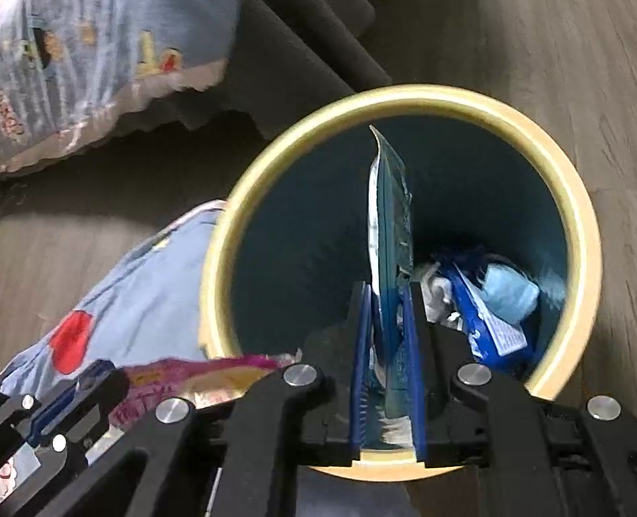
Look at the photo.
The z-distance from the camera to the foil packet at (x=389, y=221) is 0.127 meters.
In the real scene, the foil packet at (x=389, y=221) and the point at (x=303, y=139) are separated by 0.202 meters, point to point.
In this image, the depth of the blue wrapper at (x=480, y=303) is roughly 0.372 meters.
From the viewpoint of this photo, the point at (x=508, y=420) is 0.066 meters away.
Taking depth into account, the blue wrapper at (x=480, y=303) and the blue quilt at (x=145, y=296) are 0.315 meters apart.
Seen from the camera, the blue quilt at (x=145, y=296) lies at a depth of 0.361 meters.
